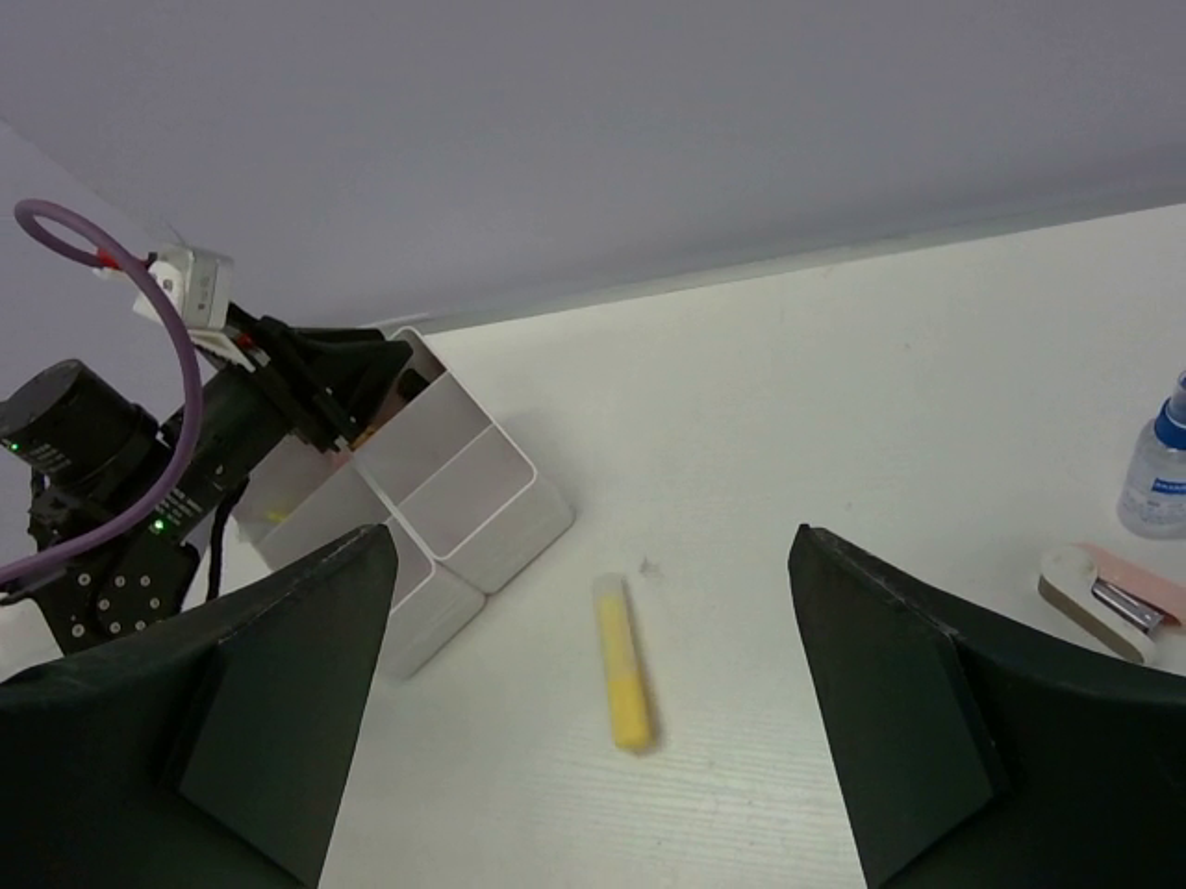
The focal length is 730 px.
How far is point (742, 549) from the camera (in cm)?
49.3
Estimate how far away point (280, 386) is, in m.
0.445
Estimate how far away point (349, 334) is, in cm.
50.1
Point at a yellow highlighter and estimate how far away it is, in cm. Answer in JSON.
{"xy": [632, 730], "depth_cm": 44.6}
